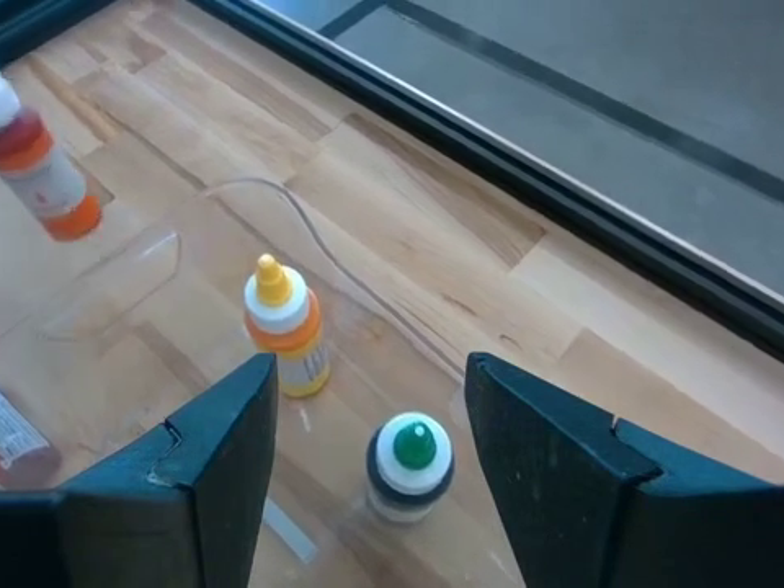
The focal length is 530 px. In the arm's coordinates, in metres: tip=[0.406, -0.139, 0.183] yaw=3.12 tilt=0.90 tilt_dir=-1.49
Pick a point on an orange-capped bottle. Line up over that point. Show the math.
Orange-capped bottle: pixel (10, 138)
Where the gripper would land: (394, 480)
Error right in the image ≈ -0.175 m
Error up in the image ≈ 0.152 m
Image right, in the arm's axes = (cos(yaw), sin(yaw)) = (cos(3.12), sin(3.12)) = (-1.000, 0.022)
Image up, in the arm's axes = (-sin(yaw), cos(yaw)) = (-0.022, -1.000)
Move = error right * image right + error up * image up = -0.175 * (-1.000, 0.022) + 0.152 * (-0.022, -1.000) = (0.172, -0.156) m
Target = tip + move = (0.406, -0.139) + (0.172, -0.156) = (0.578, -0.295) m
Length of the move = sqrt(0.172^2 + (-0.156)^2) = 0.232 m
Lined up to begin with (within 0.02 m)? 0.232 >= 0.02, so no
